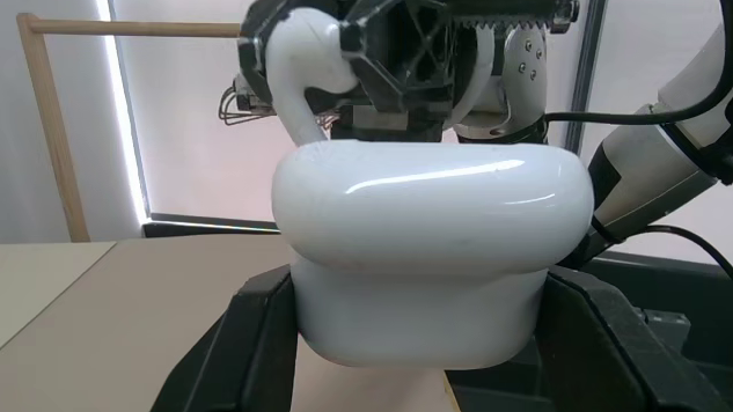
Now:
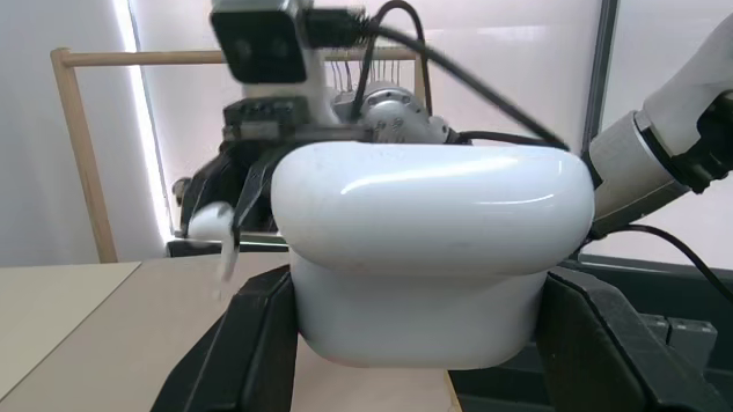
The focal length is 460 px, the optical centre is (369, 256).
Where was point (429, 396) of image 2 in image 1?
[421, 385]
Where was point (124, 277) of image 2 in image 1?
[98, 257]
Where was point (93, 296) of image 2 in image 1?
[64, 277]
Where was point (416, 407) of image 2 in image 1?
[408, 397]
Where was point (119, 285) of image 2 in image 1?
[93, 266]
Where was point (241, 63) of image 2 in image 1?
moved
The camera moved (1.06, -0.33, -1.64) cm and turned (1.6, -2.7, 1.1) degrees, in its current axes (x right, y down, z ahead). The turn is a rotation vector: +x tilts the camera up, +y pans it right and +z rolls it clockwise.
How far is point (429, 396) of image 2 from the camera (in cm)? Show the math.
Match in image 1: (421, 385)
Lens distortion: small
Without the rotation = (421, 385) rotated by (-1.6, 2.7, -1.1) degrees = (446, 399)
Disparity in x = 446 - 429 = 17 px
Pixels from centre = 446 - 369 = 77 px
Depth = (focal length * move right - pixels from centre * move ahead) / disparity = (460 * 1.06 - 77 * (-1.64)) / 17 = (487.6 - (-126.28)) / 17 = 613.88 / 17 = 36.1 cm
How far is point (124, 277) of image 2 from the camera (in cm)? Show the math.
Match in image 1: (98, 257)
Lens distortion: small
Without the rotation = (98, 257) rotated by (-1.6, 2.7, -1.1) degrees = (126, 275)
Disparity in x = 126 - 124 = 2 px, too small to triangulate
Depth: about 62.8 cm
